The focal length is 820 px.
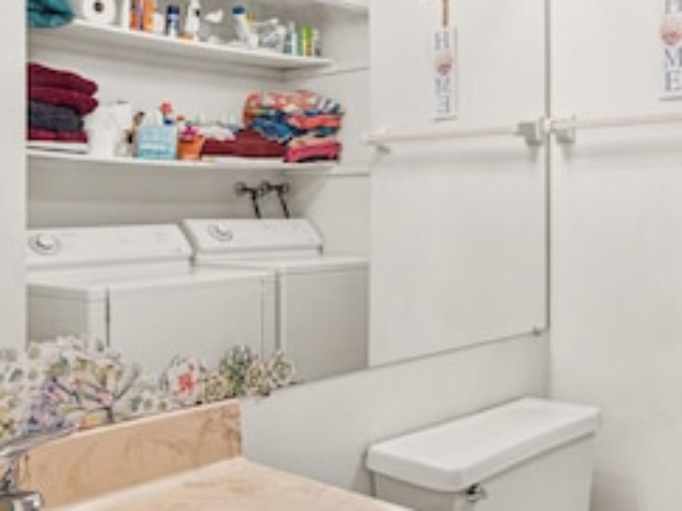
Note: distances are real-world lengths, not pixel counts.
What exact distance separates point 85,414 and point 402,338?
712mm

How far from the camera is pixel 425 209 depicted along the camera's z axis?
200 centimetres

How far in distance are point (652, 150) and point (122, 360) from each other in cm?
130

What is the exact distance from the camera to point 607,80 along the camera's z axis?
203 centimetres

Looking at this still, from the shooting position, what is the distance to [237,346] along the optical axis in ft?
5.22

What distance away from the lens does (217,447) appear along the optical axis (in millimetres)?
1535

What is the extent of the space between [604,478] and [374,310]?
0.82 m

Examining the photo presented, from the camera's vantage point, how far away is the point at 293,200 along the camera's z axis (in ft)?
5.60

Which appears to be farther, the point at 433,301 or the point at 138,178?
the point at 433,301

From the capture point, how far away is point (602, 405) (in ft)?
6.84

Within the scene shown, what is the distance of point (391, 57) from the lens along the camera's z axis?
193cm

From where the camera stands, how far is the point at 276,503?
4.32ft

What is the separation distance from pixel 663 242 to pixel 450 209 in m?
0.55

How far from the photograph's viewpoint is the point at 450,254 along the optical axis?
203cm

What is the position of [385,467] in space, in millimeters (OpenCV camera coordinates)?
(105, 441, 1733)

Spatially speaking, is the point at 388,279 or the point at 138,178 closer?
the point at 138,178

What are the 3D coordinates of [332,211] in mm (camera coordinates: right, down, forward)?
(-3, -91, 1766)

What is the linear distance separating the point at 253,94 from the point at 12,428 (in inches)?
27.5

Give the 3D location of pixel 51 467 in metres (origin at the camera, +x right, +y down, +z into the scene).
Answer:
(-0.41, 0.32, 1.38)

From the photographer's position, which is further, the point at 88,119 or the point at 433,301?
the point at 433,301

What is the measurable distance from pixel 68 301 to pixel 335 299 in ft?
1.72
